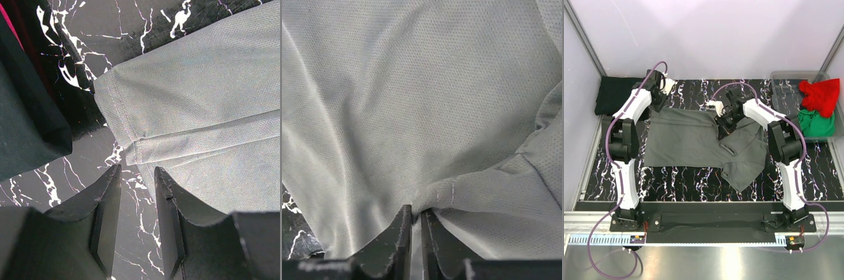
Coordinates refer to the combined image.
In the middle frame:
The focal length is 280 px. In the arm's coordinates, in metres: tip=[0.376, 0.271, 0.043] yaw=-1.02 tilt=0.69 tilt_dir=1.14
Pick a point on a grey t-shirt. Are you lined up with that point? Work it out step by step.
Grey t-shirt: pixel (402, 108)
Where the gripper would land if lowered vertically: (415, 212)
Offset right in the picture ≈ -0.024 m
Offset up in the picture ≈ 0.051 m
Picture right, in the arm's axes = (cos(yaw), sin(yaw)) = (cos(-1.02), sin(-1.02)) = (0.523, -0.852)
Picture up, in the arm's axes = (-sin(yaw), cos(yaw)) = (0.852, 0.523)
Move = offset right × picture right + offset up × picture up = -0.024 × (0.523, -0.852) + 0.051 × (0.852, 0.523) = (0.031, 0.047) m
New position = tip + move = (0.376, 0.271) + (0.031, 0.047) = (0.407, 0.318) m
Length of the move = √(0.031² + 0.047²) = 0.056 m
Lined up (within 0.02 m)? 0.056 ≥ 0.02, so no
